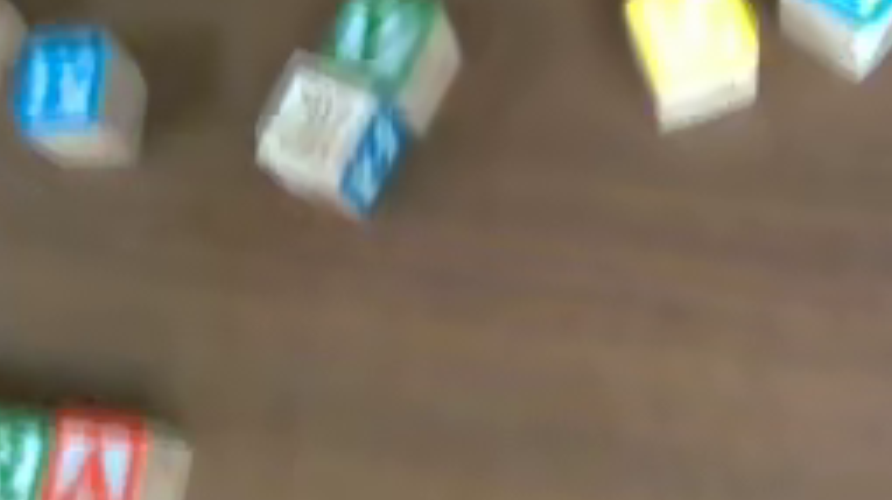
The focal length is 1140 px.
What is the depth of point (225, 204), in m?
0.380
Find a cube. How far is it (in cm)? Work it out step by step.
Pixel: (690, 22)
Edge pixels: (641, 56), (754, 20)
Apparent span = √((754 - 641)² + (56 - 20)²) = 119 px
Real span ≈ 3.2 cm
Depth = focal length × real span / apparent span = 1140 × 3.2 / 119 = 30.7 cm
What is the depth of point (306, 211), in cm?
37.1
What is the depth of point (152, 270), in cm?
37.9
